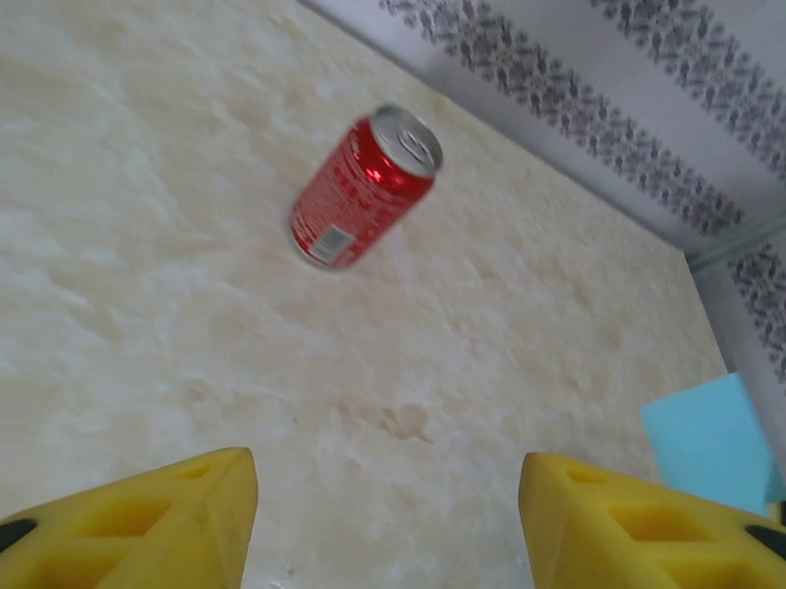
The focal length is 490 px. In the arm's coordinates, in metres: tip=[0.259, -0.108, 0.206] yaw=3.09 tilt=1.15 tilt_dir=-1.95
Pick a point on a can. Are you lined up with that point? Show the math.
Can: pixel (381, 171)
Where the gripper would land if lowered straight down: (151, 556)
Gap right in the picture ≈ 0.053 m
Gap up in the picture ≈ 0.198 m
Picture right, in the arm's axes = (cos(yaw), sin(yaw)) = (cos(3.09), sin(3.09)) = (-0.999, 0.052)
Picture up, in the arm's axes = (-sin(yaw), cos(yaw)) = (-0.052, -0.999)
Move = gap right × picture right + gap up × picture up = 0.053 × (-0.999, 0.052) + 0.198 × (-0.052, -0.999) = (-0.063, -0.195) m
Target = tip + move = (0.259, -0.108) + (-0.063, -0.195) = (0.196, -0.303) m
Length of the move = √((-0.063)² + (-0.195)²) = 0.205 m
Lined up (within 0.02 m)? 0.205 ≥ 0.02, so no
